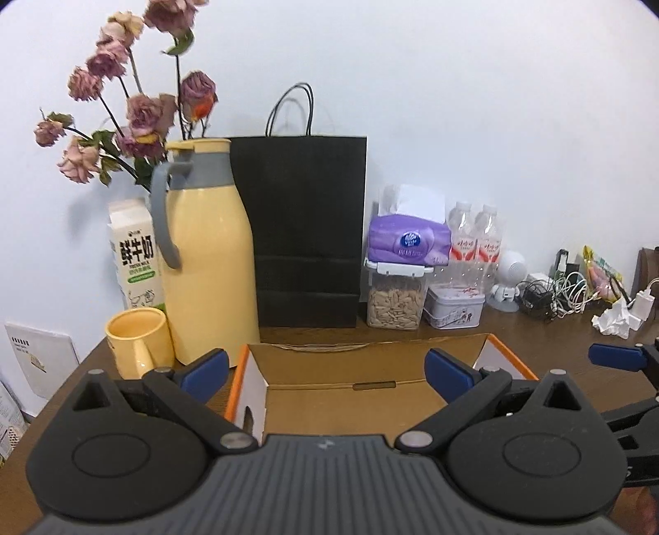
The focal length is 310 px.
Depth check: which is nearer the camera, pixel (x=100, y=387) or pixel (x=353, y=88)?
a: pixel (x=100, y=387)
b: pixel (x=353, y=88)
a
What's the range from the camera to pixel (x=246, y=293)?
a: 0.411 m
b: 0.250 m
a
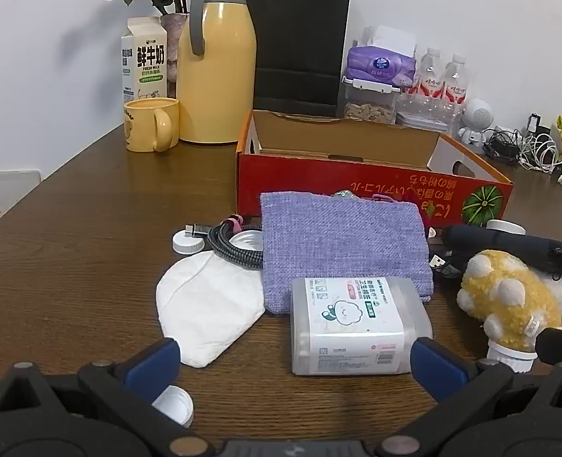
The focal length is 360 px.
Depth check: which is nearer the camera, pixel (x=159, y=126) or pixel (x=456, y=32)?
a: pixel (x=456, y=32)
b: pixel (x=159, y=126)
b
What's the range from the camera to pixel (x=264, y=380)?
a: 0.115 m
b: 0.209 m
b
